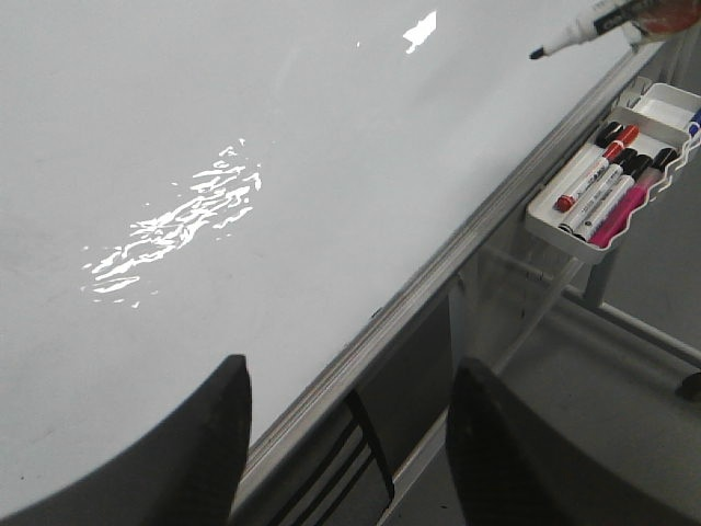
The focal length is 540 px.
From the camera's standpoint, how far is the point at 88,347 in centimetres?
24.8

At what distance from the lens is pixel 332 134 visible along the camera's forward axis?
0.314 m

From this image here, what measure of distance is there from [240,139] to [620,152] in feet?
1.493

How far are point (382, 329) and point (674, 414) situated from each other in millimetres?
1013

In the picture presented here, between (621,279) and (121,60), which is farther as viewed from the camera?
(621,279)

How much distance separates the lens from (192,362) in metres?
0.272

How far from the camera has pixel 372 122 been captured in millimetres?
328

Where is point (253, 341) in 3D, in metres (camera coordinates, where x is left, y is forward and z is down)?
(0.052, 0.288, 0.053)

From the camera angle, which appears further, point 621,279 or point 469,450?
point 621,279

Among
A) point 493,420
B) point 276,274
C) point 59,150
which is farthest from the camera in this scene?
point 276,274

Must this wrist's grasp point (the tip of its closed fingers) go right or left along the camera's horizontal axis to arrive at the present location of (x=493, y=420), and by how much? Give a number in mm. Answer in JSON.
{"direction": "right", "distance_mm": 23}

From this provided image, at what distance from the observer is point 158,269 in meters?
0.265

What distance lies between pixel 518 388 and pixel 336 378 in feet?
3.119

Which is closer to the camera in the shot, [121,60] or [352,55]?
[121,60]

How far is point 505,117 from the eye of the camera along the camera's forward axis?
1.253 ft

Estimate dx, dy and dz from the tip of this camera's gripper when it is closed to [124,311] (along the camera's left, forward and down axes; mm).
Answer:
(107, 140, 0)

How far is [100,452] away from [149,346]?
50mm

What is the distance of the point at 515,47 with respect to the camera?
0.387m

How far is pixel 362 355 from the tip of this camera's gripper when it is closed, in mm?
204

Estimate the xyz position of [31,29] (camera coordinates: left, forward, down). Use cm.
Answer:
(14.2, 24.2, -9.4)

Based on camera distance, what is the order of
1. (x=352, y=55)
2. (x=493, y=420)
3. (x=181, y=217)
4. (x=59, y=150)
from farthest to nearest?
(x=352, y=55)
(x=181, y=217)
(x=59, y=150)
(x=493, y=420)

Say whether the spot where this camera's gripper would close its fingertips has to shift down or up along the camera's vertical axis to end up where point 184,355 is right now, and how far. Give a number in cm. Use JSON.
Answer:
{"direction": "down", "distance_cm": 2.4}

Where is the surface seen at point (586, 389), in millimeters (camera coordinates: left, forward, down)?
(-489, 1133, 309)

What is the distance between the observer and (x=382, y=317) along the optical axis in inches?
12.91

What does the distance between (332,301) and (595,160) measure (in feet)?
1.314

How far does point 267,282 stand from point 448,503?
908 millimetres

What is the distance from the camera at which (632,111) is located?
1.977 ft
